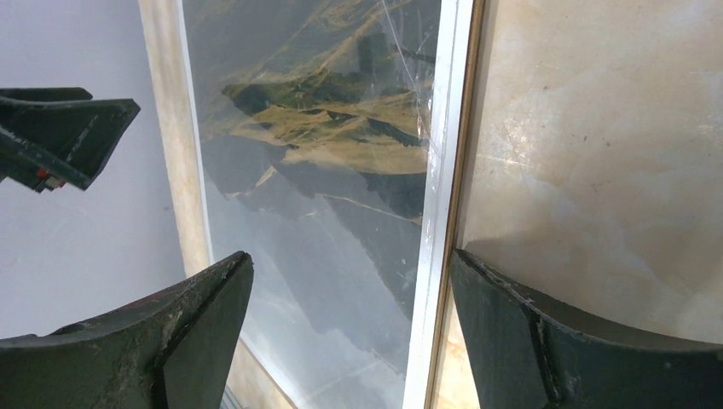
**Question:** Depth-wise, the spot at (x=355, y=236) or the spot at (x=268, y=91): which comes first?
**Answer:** The spot at (x=355, y=236) sits closer.

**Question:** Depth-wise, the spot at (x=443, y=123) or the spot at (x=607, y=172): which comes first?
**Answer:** The spot at (x=607, y=172) sits closer.

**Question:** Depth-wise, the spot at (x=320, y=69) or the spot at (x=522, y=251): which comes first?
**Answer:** The spot at (x=522, y=251) sits closer.

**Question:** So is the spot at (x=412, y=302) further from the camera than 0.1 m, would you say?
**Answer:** Yep.

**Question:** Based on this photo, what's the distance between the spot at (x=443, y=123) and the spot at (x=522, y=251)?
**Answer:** Straight line: 0.052 m.

